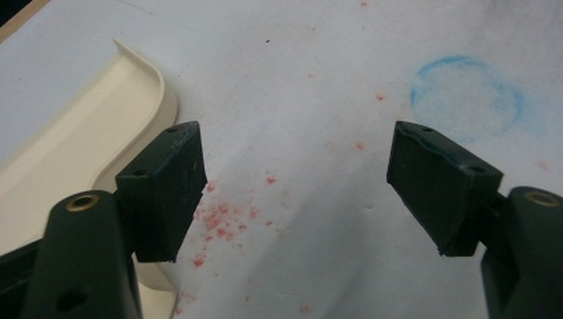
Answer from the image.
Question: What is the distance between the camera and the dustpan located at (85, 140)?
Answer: roughly 0.190 m

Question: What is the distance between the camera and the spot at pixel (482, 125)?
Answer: roughly 0.126 m

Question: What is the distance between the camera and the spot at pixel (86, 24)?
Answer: roughly 0.261 m

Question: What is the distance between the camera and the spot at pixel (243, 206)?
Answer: roughly 0.140 m

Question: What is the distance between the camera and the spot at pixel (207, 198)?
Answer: roughly 0.147 m

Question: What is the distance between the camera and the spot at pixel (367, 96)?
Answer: roughly 0.148 m

